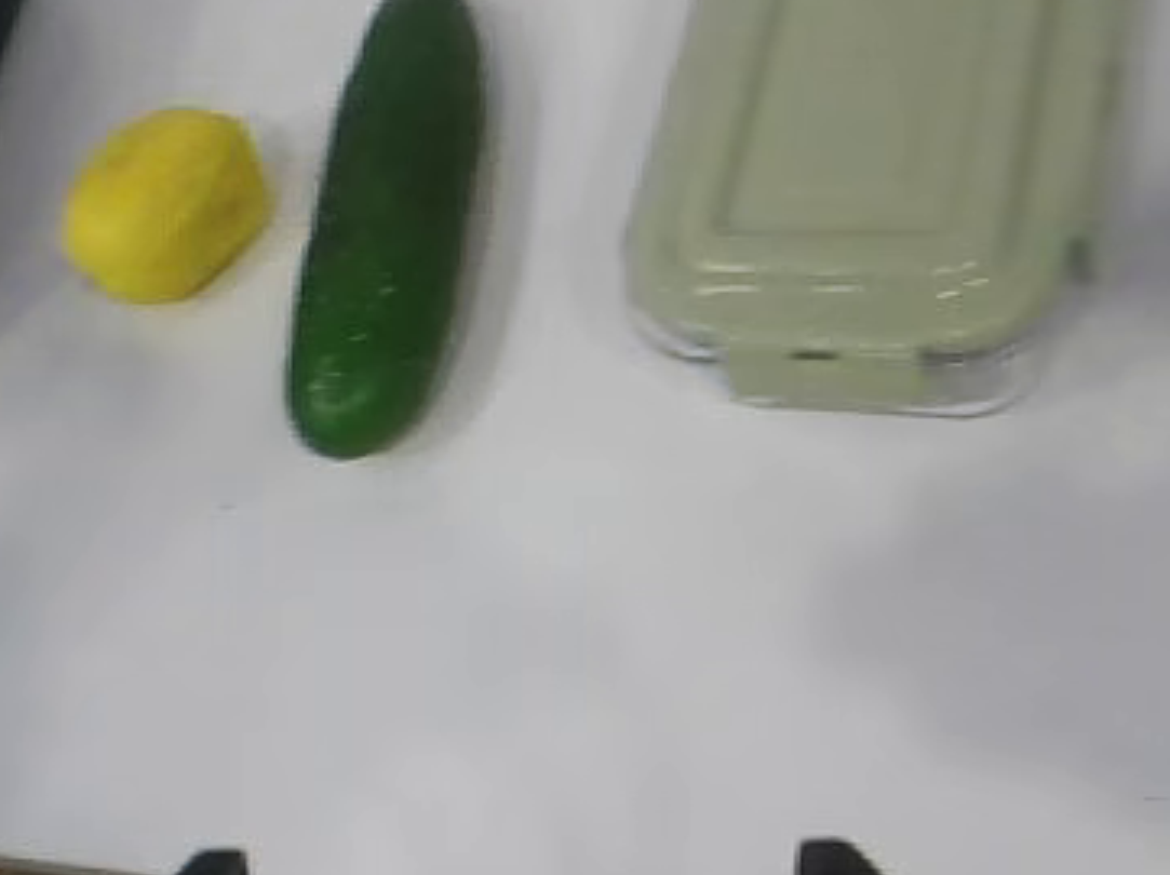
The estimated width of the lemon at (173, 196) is 65 mm.
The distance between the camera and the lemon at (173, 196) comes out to 478 mm.
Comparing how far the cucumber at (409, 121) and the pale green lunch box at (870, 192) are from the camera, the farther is the cucumber.
